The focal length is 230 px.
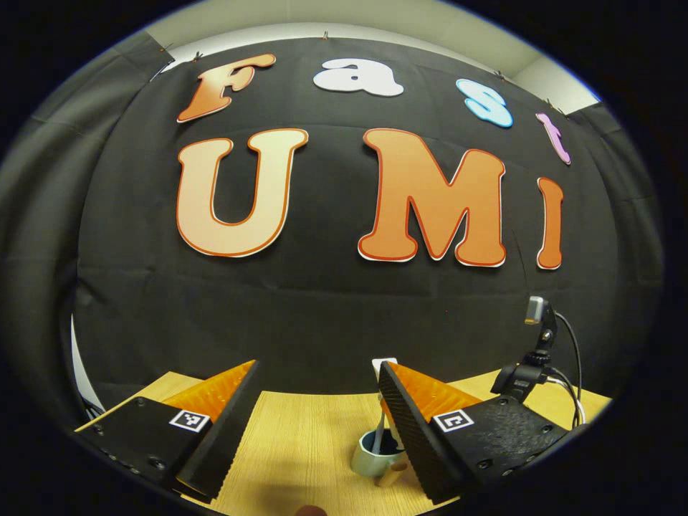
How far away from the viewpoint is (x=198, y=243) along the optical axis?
0.396 metres

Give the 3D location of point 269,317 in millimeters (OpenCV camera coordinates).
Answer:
(-147, 134, 424)

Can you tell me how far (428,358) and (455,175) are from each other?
48.9 centimetres

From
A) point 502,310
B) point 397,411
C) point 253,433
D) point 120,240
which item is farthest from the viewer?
point 502,310

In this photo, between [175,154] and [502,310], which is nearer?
[175,154]

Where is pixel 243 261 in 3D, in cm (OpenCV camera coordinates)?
(-19.3, 0.6, 41.0)

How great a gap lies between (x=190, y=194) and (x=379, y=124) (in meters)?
0.443

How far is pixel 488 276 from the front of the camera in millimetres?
490

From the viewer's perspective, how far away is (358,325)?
451 mm

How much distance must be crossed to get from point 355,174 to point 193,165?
1.149 feet

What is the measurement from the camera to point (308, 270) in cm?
42.6

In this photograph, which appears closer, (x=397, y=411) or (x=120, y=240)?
(x=397, y=411)

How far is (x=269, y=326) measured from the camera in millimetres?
426

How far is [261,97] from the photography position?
386mm

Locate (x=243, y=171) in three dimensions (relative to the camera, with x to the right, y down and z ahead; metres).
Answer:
(-0.198, -0.201, 0.401)

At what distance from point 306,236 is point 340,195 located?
0.360 ft

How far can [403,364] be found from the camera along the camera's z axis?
0.477 metres

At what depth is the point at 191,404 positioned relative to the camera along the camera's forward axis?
6.6 centimetres

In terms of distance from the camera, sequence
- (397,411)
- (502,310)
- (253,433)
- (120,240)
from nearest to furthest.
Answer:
(397,411) < (253,433) < (120,240) < (502,310)

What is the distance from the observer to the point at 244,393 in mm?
92

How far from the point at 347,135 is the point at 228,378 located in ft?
1.612

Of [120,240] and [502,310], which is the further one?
[502,310]

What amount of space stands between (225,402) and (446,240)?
482mm
